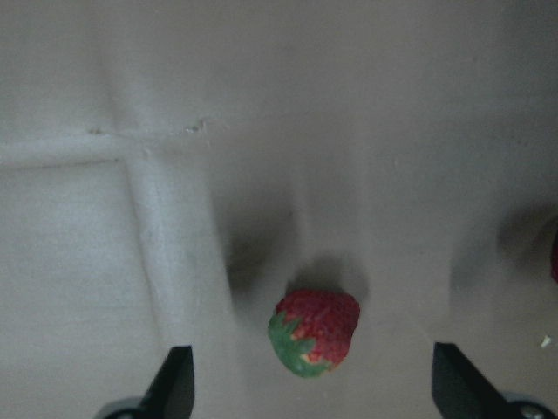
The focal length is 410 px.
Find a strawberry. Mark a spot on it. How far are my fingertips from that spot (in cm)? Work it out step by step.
Where the fingertips would meet: at (311, 356), depth ≈ 16.0 cm
Strawberry: at (312, 323), depth ≈ 14.7 cm
Ahead = object depth - fingertip depth = 14.7 - 16.0 = -1.3 cm
Right of the fingertips ≈ 0.0 cm
Down from the fingertips ≈ -1.7 cm
Distance = √(ahead² + right² + down²) = √((-1.3)² + 0.0² + (-1.7)²) = 2.1 cm
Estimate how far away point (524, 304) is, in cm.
17.6
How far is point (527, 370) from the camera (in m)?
0.188
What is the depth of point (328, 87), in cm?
14.4
